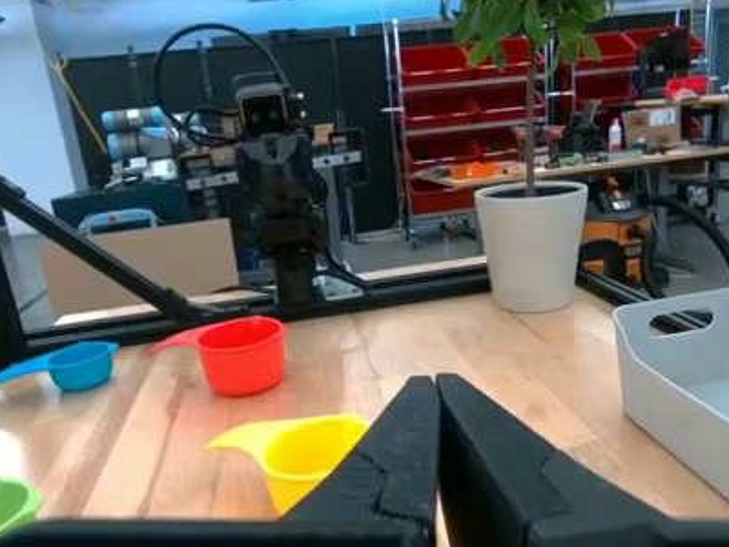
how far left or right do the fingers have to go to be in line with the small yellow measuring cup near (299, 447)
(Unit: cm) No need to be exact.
left: 6 cm
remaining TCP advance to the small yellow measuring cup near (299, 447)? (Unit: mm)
around 247 mm
